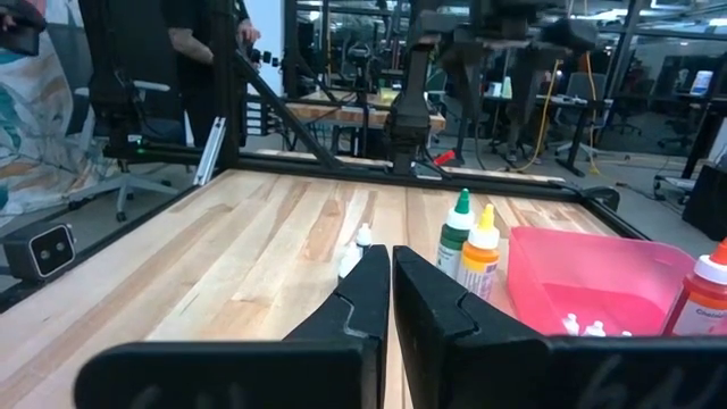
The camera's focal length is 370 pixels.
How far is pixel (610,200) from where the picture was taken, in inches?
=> About 28.5 inches from the camera.
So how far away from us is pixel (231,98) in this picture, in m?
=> Depth: 0.730 meters.
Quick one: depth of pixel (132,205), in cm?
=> Around 267.8 centimeters.
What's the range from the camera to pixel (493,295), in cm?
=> The depth is 41.7 centimeters.
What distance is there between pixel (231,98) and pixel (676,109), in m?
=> Around 5.259 meters.
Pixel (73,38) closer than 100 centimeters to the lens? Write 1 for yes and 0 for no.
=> 0
